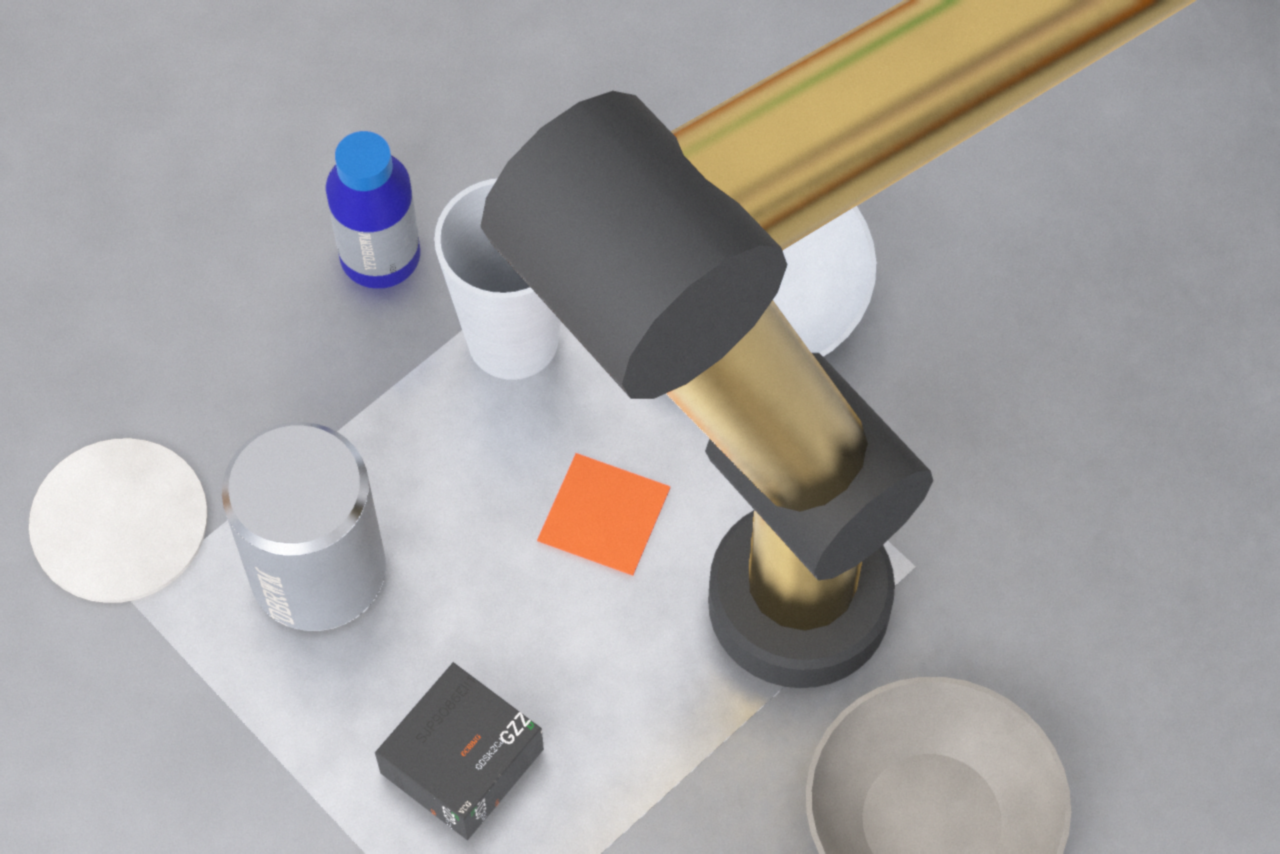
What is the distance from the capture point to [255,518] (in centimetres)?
132.0

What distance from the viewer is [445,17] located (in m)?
1.59

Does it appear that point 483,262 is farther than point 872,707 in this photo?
Yes

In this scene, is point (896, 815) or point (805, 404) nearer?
point (805, 404)

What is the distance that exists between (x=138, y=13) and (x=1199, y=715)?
2.445ft

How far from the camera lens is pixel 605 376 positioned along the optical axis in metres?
1.48

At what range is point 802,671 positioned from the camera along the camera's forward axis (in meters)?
1.37

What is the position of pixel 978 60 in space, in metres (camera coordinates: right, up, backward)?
(0.125, 0.136, -0.976)

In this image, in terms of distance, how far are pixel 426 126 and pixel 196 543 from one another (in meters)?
0.29

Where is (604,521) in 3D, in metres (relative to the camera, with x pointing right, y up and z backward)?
(-0.019, -0.051, -1.437)

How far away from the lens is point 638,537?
4.699ft

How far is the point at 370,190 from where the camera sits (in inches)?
56.17

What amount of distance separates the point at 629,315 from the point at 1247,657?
629 mm

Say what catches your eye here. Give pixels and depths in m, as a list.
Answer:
- coaster (118, 520): 1.435 m
- can (305, 525): 1.318 m

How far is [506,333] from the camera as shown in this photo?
1416 millimetres

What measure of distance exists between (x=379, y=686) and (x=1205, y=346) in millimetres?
500

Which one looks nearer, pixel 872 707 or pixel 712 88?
pixel 872 707

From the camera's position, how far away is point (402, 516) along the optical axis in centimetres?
144.1
